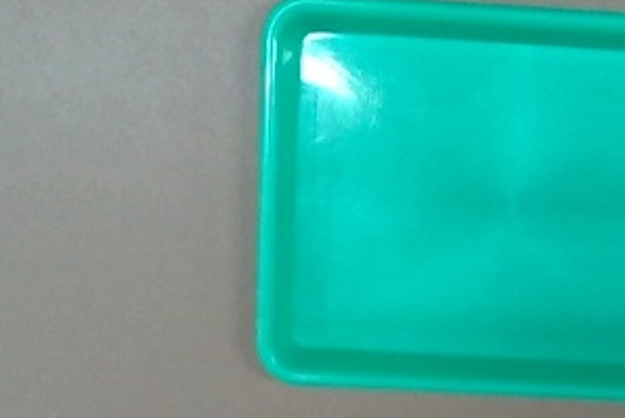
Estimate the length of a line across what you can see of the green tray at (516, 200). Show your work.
Actual size ≈ 25.3 cm
Edges: (508, 393), (531, 7)
Size in pixels = sqrt((531 - 508)^2 + (393 - 7)^2) = 387 px
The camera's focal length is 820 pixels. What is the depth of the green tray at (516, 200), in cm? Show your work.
Depth = focal length * actual size / size in pixels = 820 * 25.3 / 387 = 53.6 cm
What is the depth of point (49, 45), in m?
0.523
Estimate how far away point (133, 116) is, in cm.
53.5
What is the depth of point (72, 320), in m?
0.567
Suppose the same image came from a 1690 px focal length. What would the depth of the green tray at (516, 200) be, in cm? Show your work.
Depth = focal length * actual size / size in pixels = 1690 * 25.3 / 387 = 110.5 cm
